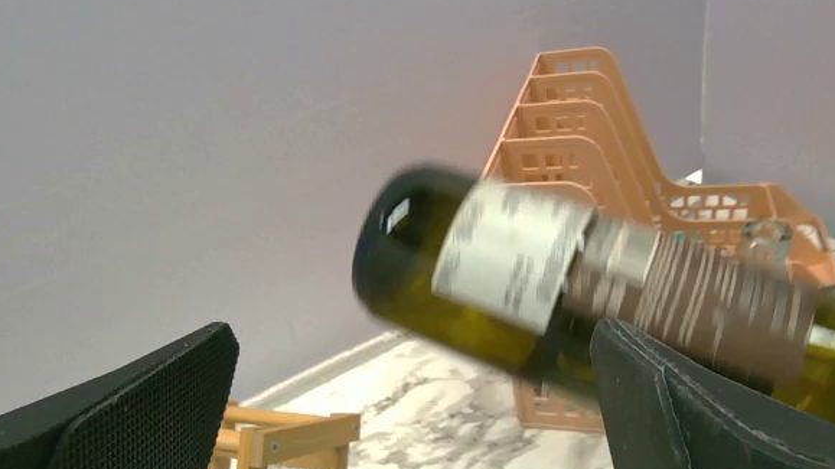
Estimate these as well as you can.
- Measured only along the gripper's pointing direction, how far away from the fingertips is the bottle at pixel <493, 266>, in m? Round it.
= 0.06
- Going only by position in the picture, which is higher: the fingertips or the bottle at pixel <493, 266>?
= the bottle at pixel <493, 266>
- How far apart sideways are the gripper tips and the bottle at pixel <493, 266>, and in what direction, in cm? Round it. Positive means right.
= 3
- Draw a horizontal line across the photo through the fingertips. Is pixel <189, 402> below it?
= yes
